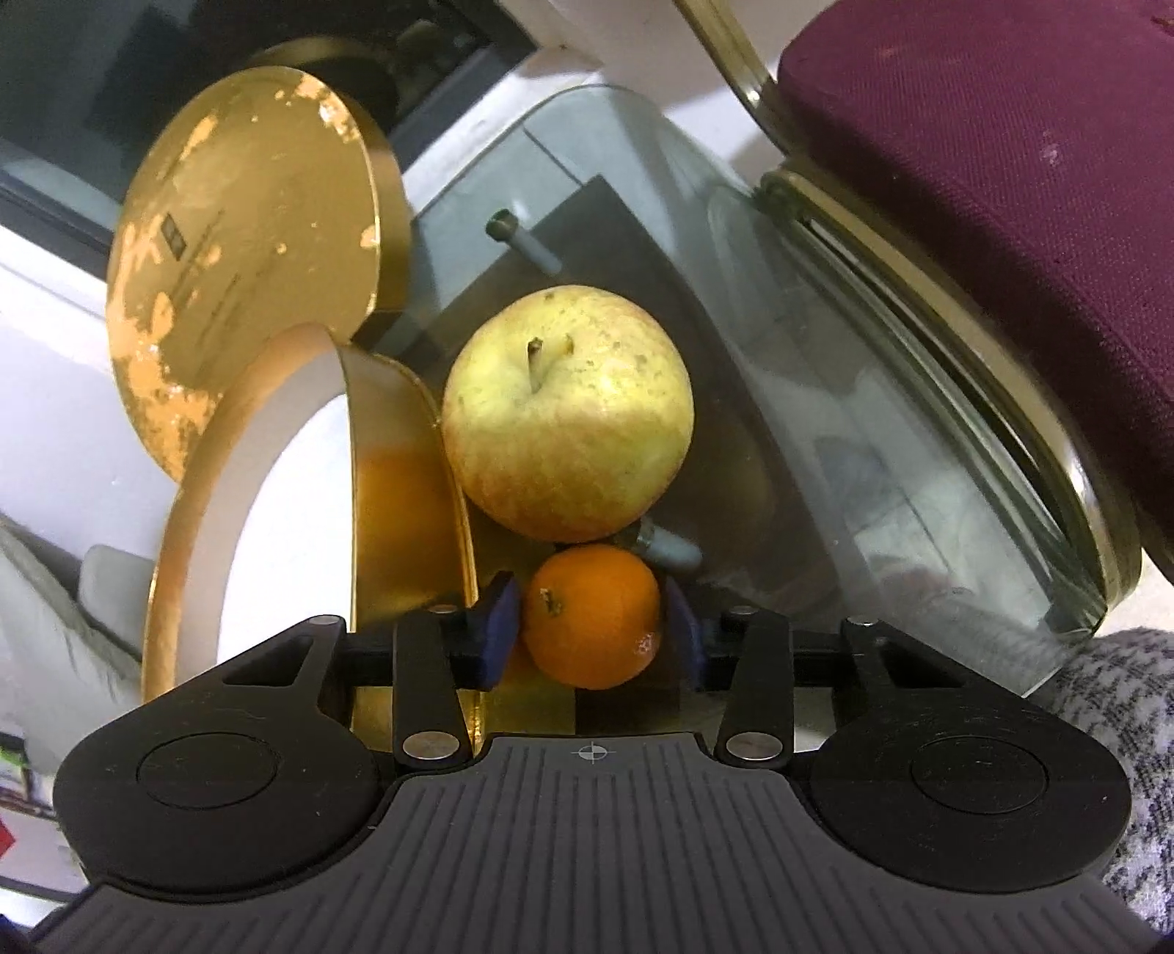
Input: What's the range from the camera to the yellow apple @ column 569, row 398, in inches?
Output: 5.3 inches
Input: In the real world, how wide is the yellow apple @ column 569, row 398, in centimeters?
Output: 7.0 centimeters
